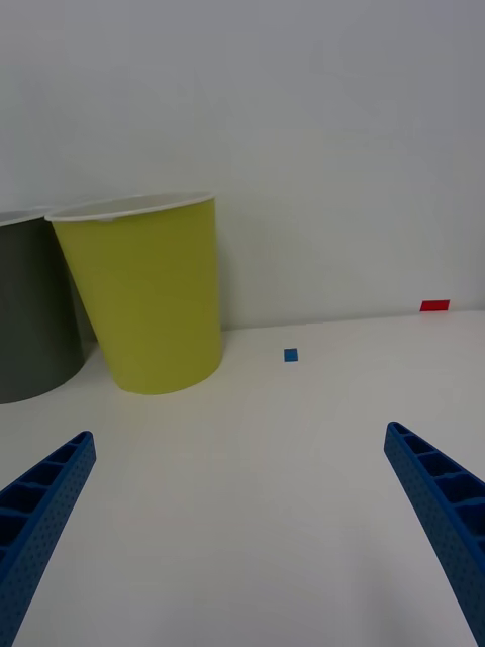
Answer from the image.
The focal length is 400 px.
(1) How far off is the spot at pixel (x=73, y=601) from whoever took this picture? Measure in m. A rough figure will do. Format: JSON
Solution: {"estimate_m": 0.29}
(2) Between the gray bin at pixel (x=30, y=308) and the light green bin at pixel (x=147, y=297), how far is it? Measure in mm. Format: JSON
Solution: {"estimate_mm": 184}
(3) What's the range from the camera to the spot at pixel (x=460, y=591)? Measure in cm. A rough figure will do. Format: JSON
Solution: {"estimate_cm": 9}
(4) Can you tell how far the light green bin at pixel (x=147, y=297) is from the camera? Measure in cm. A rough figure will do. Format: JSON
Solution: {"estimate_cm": 46}
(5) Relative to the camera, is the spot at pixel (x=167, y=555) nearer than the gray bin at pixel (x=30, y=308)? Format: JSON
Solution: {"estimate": true}
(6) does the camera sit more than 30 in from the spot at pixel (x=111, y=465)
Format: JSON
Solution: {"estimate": false}
